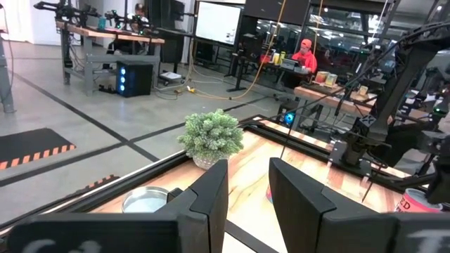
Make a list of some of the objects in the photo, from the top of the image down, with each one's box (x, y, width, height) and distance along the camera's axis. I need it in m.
whiteboard screen: [195, 1, 46, 44]; 3.580 m
black computer tower: [116, 61, 37, 37]; 3.514 m
wooden workbench: [294, 86, 134, 33]; 1.654 m
green potted plant: [178, 110, 65, 59]; 0.512 m
black floor mat: [0, 128, 76, 42]; 1.909 m
wooden workbench: [92, 132, 309, 121]; 0.470 m

